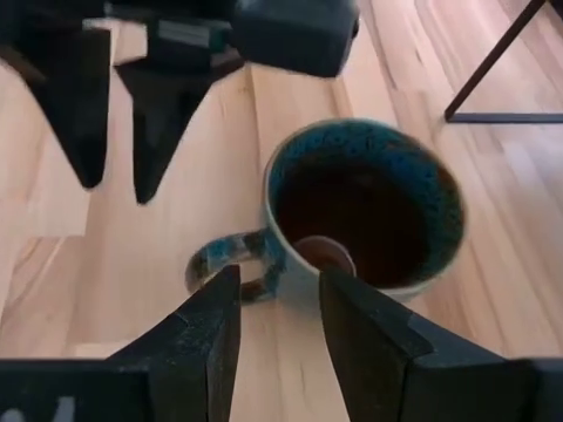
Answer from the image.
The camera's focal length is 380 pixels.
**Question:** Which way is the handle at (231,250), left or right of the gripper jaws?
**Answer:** Left

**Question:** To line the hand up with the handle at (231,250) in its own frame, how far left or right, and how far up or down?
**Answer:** Left by 1.9cm, then down by 2.3cm

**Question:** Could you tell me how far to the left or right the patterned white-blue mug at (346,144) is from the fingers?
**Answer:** Right by 4.4cm

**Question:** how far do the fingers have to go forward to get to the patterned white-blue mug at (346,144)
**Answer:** 11.9cm

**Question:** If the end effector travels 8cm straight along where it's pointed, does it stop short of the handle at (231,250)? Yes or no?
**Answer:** No

